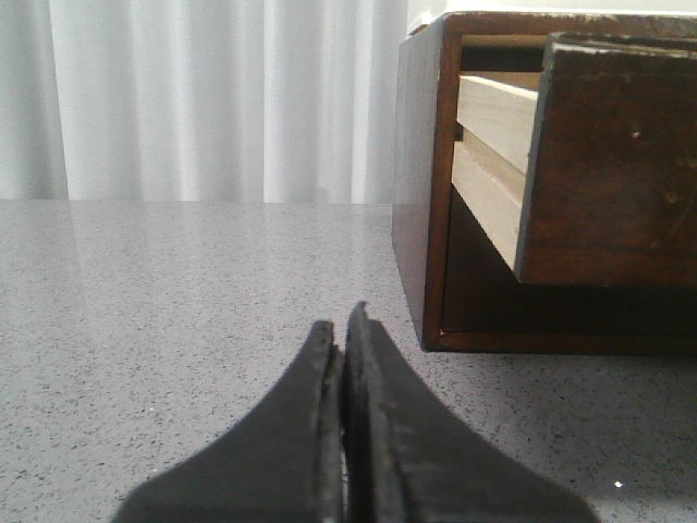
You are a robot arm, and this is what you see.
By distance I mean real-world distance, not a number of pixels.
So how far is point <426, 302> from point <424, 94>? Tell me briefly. It's about 139 millimeters.
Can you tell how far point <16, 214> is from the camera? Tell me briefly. Looks like 699 millimeters.
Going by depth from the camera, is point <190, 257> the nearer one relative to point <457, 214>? no
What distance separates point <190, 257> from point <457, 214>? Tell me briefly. About 309 millimeters, straight-line.
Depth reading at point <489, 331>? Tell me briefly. Roughly 352 millimeters from the viewpoint.
